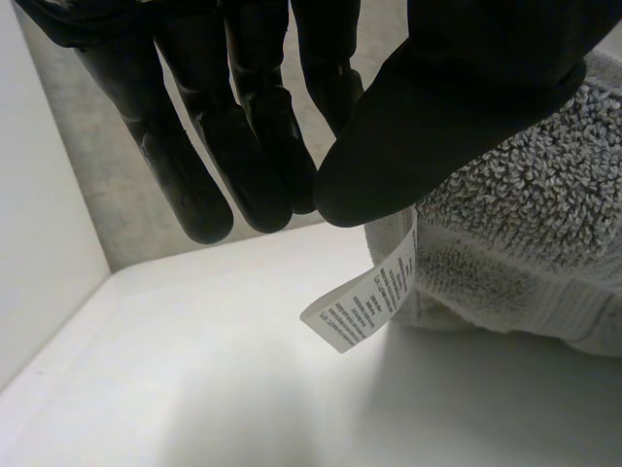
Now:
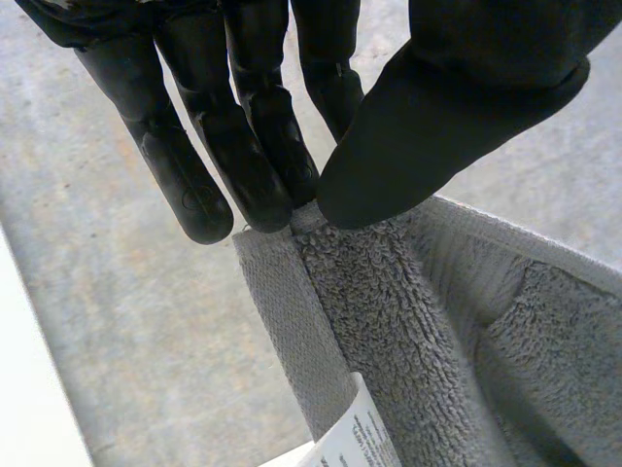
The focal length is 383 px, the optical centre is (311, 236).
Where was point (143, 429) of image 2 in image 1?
[133, 185]
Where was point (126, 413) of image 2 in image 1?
[118, 167]
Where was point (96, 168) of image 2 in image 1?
out of view
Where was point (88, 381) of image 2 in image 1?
[82, 128]
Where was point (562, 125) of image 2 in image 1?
out of view
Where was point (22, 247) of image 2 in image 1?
out of view
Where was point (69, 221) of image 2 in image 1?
out of view
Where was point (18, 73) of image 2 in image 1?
out of view
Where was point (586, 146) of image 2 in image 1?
out of view
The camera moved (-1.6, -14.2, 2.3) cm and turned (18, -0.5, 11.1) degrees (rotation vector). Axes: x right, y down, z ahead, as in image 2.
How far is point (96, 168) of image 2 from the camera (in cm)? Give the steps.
Match in image 1: out of view, so can't triangulate
Estimated depth ≈ 64.2 cm
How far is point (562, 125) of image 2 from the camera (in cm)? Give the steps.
Match in image 1: out of view, so can't triangulate
Estimated depth ≈ 79.0 cm
